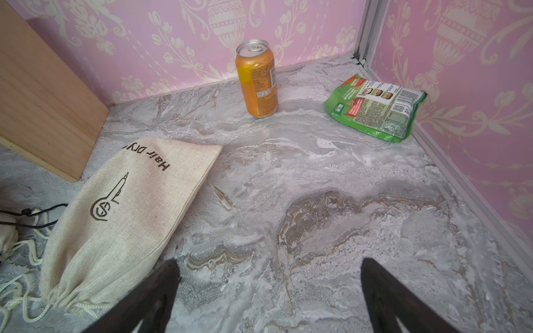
[INFO] the orange can aperture needed: 6.0 cm
[INFO] the beige pouch near (115, 227) camera distance: 19.9 cm
